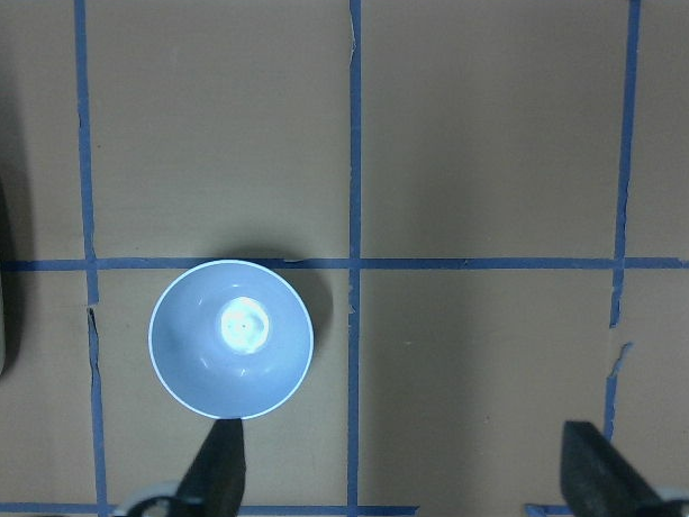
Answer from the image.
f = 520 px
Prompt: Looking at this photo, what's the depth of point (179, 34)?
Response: Roughly 46.4 centimeters from the viewpoint.

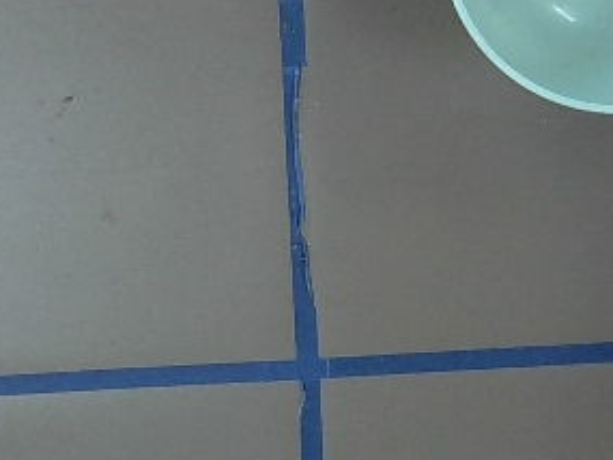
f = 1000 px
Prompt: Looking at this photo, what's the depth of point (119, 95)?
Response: Roughly 40.9 centimeters from the viewpoint.

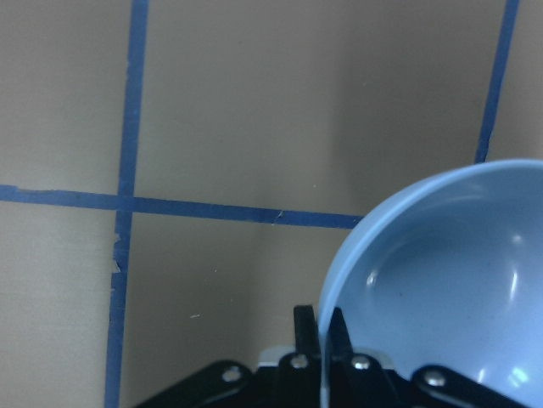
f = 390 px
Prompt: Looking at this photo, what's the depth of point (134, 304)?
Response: Roughly 26.2 centimeters from the viewpoint.

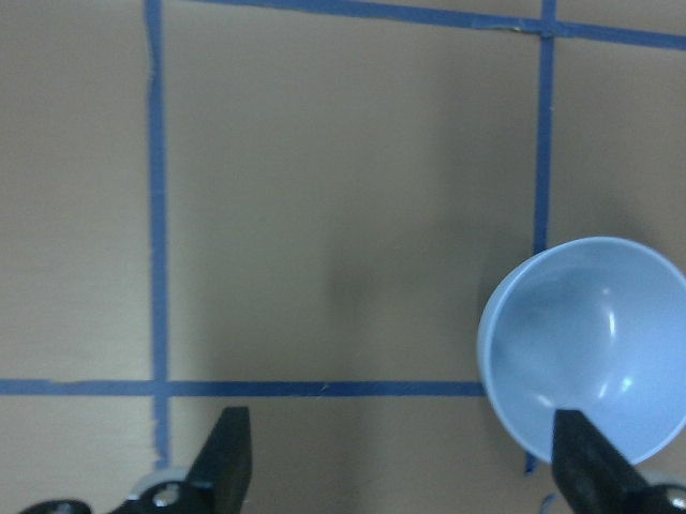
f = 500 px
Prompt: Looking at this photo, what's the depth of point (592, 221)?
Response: Roughly 33.6 centimeters from the viewpoint.

